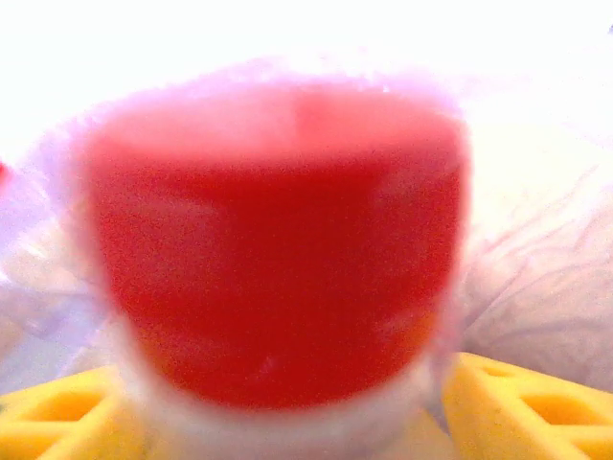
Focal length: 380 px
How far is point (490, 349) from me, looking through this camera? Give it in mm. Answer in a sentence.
The range from the camera to point (490, 349) is 171 millimetres.
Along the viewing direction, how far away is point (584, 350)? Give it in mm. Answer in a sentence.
Relative to the camera, point (584, 350) sits at a depth of 150 millimetres.
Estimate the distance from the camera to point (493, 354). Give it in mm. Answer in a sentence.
The distance between the camera and point (493, 354) comes out to 170 millimetres.
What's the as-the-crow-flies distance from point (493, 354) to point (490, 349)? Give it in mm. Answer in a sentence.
The estimated distance from point (490, 349) to point (493, 354) is 2 millimetres.
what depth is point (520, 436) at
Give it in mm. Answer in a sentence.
The camera is separated from point (520, 436) by 65 millimetres.
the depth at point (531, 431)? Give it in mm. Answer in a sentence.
Looking through the camera, point (531, 431) is about 62 millimetres away.
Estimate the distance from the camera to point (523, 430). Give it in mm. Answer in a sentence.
The camera is separated from point (523, 430) by 64 millimetres.
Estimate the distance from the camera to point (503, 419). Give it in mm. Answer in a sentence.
The distance between the camera and point (503, 419) comes out to 70 millimetres.
